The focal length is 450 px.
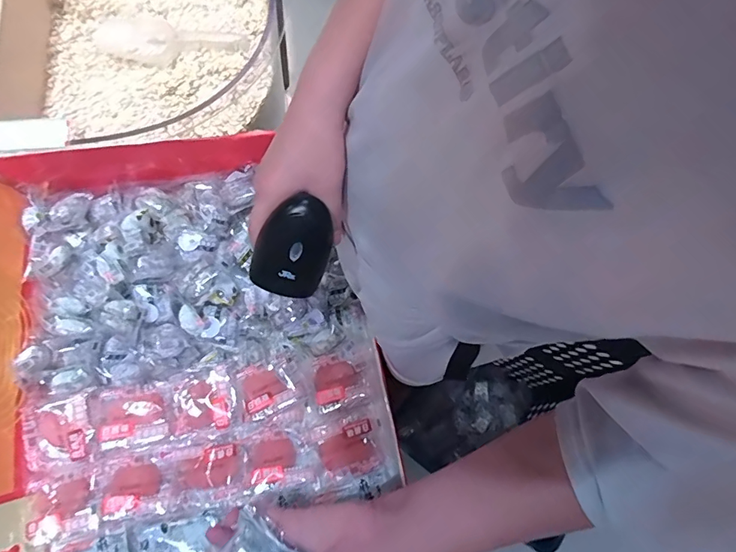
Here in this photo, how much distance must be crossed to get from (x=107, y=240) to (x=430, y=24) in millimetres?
480

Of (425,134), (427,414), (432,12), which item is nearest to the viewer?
(432,12)

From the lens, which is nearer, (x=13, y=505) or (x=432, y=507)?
(x=432, y=507)

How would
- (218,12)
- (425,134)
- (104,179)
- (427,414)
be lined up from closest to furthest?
(425,134)
(104,179)
(218,12)
(427,414)

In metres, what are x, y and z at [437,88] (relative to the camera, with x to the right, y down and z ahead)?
(0.042, -0.113, 0.273)

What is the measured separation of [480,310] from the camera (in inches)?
13.49

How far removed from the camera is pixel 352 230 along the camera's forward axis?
0.425 meters

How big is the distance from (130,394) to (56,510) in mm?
134

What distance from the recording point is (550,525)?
358mm

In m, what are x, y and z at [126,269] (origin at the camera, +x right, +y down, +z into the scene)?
(-0.295, -0.008, 0.555)

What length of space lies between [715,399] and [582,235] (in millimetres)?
111

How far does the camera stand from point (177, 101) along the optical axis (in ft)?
2.461

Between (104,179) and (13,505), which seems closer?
(13,505)

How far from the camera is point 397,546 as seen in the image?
0.361 m

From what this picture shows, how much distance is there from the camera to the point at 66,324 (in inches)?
21.62

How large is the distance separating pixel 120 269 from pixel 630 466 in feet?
1.839

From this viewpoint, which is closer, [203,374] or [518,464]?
[518,464]

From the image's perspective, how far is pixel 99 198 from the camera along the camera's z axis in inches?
24.04

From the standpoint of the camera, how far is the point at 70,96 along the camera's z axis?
2.372 ft

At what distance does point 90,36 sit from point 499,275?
86.4 cm

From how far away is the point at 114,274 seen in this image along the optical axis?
552mm

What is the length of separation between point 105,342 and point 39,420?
10.6 cm

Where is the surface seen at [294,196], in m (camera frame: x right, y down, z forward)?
(-0.062, -0.067, 0.381)
